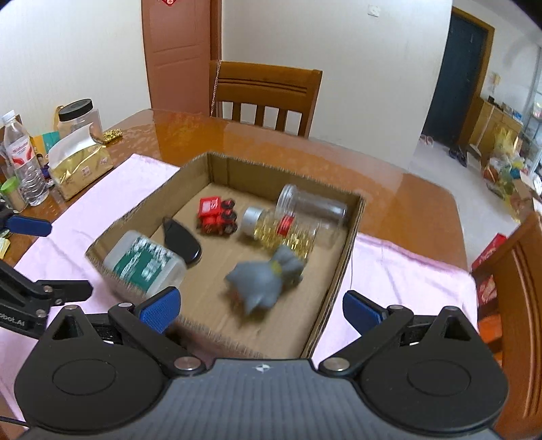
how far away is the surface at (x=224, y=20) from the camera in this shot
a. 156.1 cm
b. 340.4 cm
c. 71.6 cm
a
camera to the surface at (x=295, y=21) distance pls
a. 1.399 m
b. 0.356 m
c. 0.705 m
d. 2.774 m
a
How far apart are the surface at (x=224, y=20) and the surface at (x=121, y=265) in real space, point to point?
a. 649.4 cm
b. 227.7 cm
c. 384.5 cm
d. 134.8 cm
b
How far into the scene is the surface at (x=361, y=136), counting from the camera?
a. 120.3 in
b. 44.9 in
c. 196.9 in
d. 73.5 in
d
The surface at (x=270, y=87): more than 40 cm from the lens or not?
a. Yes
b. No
a
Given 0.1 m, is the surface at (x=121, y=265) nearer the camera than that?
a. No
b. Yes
a
